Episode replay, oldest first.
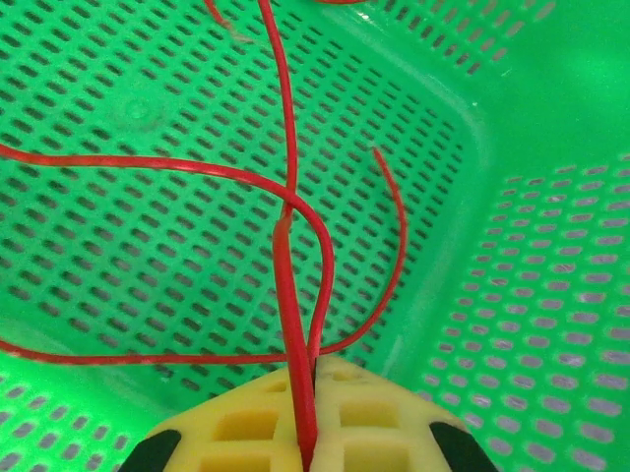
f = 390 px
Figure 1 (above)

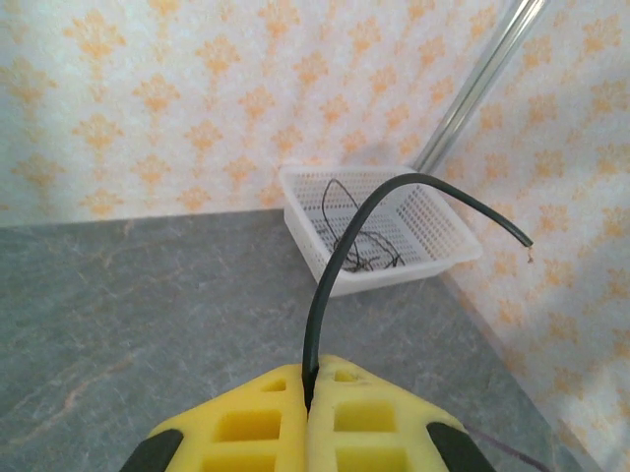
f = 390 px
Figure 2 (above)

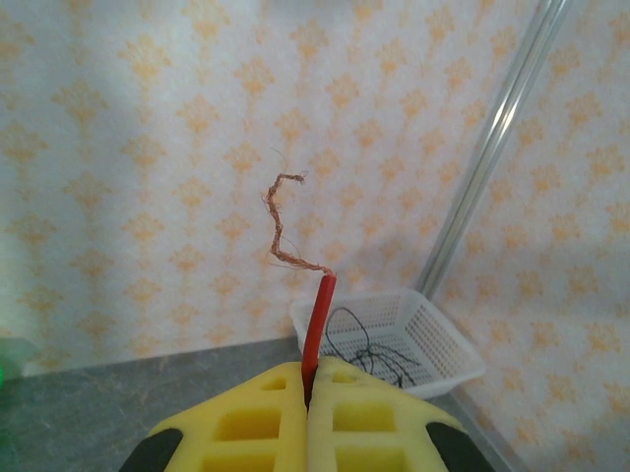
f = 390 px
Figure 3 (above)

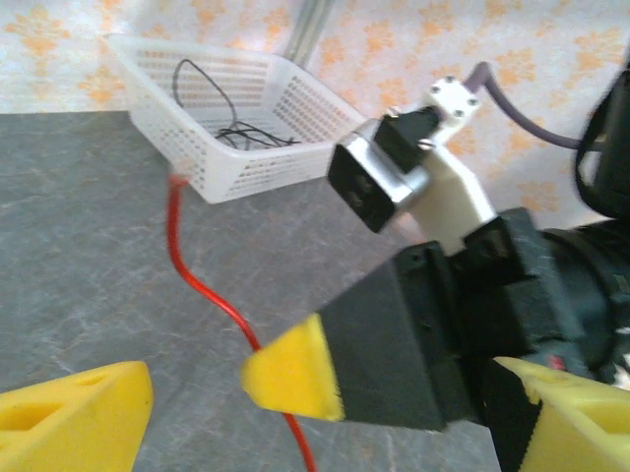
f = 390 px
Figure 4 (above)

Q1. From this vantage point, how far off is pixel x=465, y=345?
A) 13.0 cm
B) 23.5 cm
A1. A)

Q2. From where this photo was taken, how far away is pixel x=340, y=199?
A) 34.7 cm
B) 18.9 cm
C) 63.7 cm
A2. C)

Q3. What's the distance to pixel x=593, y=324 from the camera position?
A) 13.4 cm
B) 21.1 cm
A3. A)

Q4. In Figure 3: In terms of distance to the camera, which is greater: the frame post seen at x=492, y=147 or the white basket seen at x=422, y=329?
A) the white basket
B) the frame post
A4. A)

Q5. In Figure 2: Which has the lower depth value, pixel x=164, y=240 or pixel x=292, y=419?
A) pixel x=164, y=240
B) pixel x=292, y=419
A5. B)

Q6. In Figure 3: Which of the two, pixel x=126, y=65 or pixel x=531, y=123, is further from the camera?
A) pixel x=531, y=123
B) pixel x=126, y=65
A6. A)

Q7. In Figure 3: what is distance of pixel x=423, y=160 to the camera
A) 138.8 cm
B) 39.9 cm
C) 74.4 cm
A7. C)

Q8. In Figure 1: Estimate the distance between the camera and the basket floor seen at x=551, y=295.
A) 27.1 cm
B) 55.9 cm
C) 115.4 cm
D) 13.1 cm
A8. D)

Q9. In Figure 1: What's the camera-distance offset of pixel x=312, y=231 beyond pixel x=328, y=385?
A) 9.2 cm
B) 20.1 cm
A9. A)

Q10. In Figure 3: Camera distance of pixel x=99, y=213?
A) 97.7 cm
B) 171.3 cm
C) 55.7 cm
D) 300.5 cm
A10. C)

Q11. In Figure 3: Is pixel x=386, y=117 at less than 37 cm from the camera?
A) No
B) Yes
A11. A)

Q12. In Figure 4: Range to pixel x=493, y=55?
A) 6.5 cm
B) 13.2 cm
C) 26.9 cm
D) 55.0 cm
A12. D)

